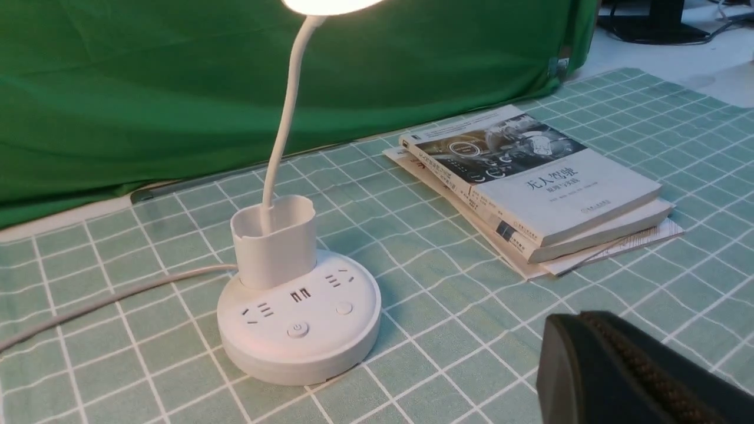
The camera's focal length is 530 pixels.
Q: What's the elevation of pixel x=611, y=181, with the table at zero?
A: 3.6 cm.
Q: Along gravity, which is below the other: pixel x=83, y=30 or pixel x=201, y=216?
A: Pixel x=201, y=216.
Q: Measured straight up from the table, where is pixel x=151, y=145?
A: 4.6 cm.
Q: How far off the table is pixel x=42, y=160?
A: 5.1 cm.
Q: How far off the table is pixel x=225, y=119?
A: 5.9 cm.
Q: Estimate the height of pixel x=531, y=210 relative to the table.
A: 3.5 cm.
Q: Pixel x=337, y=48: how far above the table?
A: 12.0 cm.
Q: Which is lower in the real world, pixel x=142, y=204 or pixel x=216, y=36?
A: Pixel x=142, y=204.
